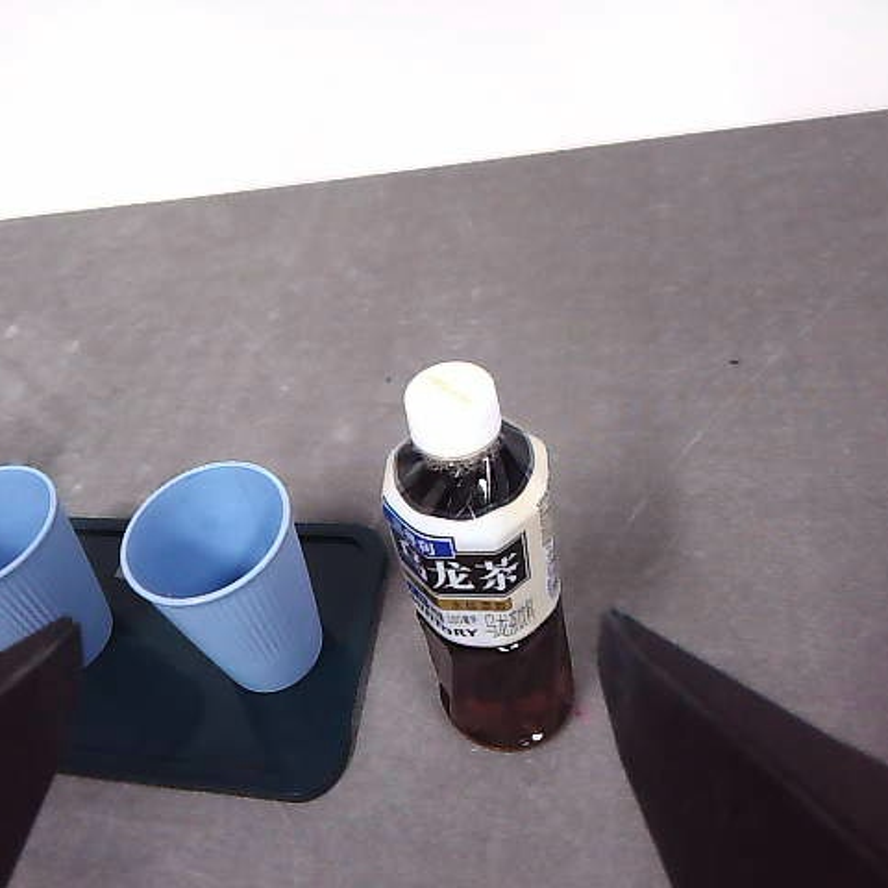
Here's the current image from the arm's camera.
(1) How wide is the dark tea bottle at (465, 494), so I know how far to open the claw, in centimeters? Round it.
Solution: 5
